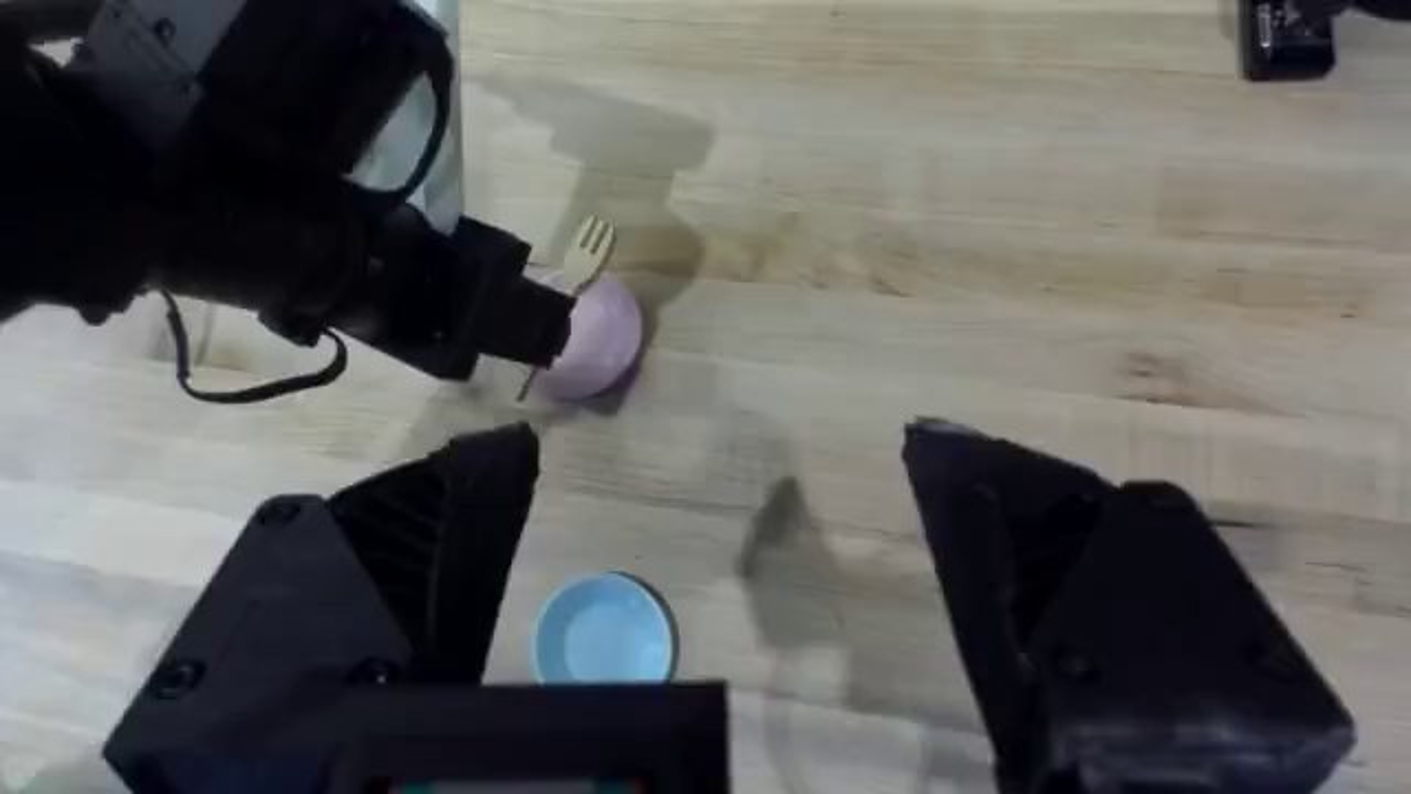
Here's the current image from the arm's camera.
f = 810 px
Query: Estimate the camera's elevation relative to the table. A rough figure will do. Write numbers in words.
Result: forty-five centimetres
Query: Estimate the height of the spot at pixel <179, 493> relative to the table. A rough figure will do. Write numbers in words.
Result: zero centimetres
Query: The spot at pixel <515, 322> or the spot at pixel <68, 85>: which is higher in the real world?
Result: the spot at pixel <68, 85>
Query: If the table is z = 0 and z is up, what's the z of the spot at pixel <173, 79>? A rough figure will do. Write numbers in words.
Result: twenty-eight centimetres
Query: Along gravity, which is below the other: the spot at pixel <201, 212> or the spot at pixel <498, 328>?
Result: the spot at pixel <498, 328>
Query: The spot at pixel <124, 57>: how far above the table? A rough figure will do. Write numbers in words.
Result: twenty-eight centimetres
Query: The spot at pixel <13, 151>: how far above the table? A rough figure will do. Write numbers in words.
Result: thirty centimetres
